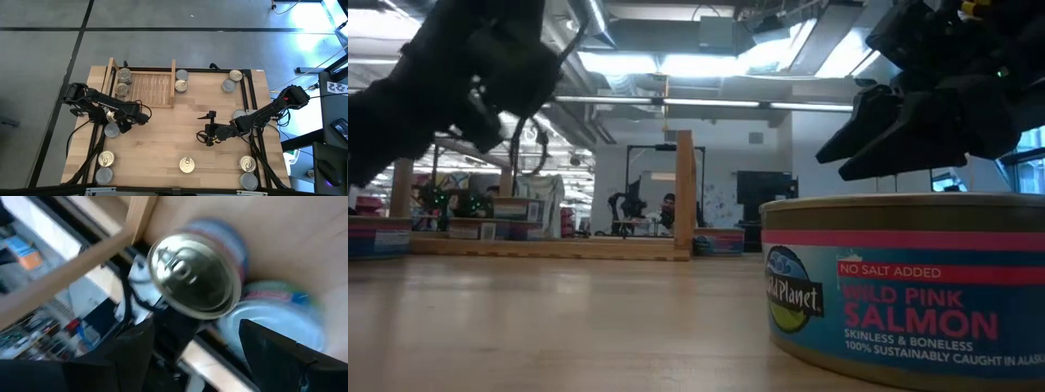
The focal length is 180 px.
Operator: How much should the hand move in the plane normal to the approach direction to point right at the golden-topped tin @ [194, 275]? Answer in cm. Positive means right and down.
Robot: (0.5, -2.3)
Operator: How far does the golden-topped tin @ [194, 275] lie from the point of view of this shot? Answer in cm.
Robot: 13.9
